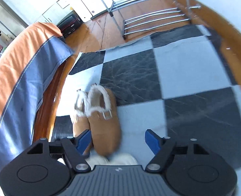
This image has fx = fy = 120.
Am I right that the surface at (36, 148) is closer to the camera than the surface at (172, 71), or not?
yes
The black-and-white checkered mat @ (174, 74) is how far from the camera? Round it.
Depth: 41 cm.
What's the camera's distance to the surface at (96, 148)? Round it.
It's 37 cm away.
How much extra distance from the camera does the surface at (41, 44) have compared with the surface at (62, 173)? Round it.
52 cm more distance.
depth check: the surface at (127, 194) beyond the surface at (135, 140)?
no
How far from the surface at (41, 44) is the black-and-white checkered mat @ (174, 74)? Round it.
roughly 72 cm
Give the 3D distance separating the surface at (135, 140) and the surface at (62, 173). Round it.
34 cm or so.
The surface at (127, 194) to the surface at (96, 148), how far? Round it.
It's about 36 cm.
